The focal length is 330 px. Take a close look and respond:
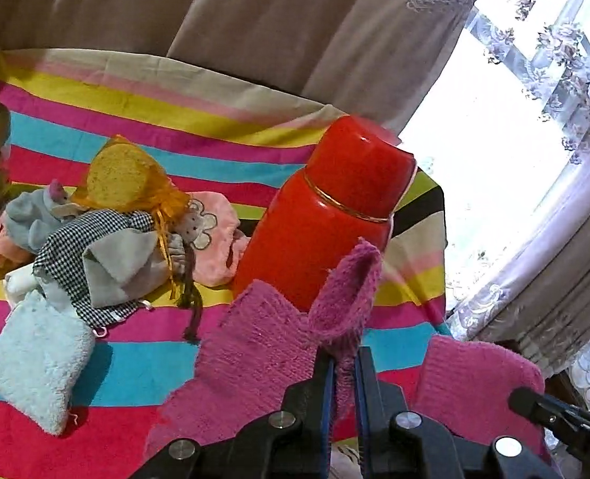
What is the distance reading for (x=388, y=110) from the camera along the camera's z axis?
64.3cm

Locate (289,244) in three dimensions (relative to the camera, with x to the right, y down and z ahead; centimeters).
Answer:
(-0.5, 0.4, 27.9)

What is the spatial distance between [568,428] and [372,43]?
2.154 feet

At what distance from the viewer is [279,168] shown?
63.8 cm

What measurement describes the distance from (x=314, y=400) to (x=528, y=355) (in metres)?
1.94

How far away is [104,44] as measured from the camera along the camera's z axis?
43.3 centimetres

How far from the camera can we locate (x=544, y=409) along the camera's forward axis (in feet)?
0.44

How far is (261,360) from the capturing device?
0.13 metres

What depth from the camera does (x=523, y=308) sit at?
41.34 inches

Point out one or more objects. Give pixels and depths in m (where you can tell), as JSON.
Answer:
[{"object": "tall red flask", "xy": [331, 205], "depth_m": 0.262}, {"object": "light blue fuzzy sock", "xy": [36, 364]}, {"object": "dark magenta knitted sock", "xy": [262, 359], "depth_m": 0.129}, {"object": "striped cloth", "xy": [81, 433], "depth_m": 0.184}]

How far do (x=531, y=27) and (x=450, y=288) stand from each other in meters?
1.08

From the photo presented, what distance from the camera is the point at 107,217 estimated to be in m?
0.29

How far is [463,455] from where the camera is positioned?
0.178ft

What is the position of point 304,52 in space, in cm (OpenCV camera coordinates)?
(0.7, -37.0, 57.3)

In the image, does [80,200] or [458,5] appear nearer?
[80,200]

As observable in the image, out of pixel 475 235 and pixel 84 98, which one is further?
pixel 475 235

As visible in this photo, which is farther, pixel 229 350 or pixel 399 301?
pixel 399 301

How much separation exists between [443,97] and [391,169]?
631 millimetres
